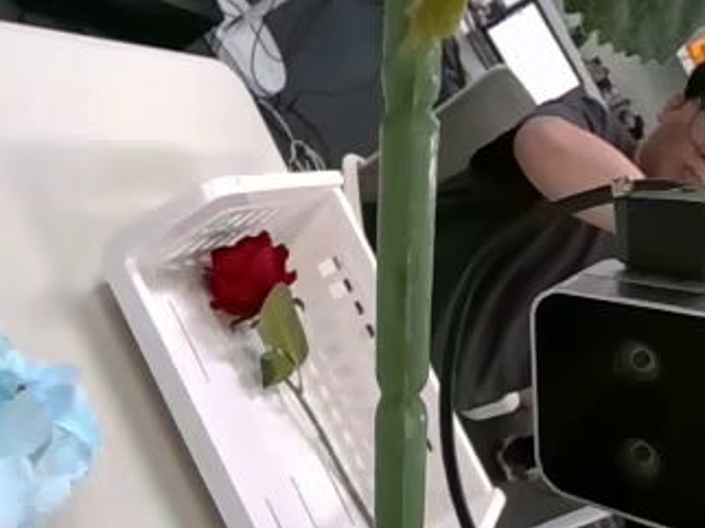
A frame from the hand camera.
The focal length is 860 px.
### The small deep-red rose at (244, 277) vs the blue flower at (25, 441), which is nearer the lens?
The blue flower, it seems.

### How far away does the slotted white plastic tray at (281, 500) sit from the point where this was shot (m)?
The slotted white plastic tray at (281, 500) sits about 0.708 m away.

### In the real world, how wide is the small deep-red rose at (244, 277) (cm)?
Maybe 6.9 cm.

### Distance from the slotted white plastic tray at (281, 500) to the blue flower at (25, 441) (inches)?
approx 13.7 in

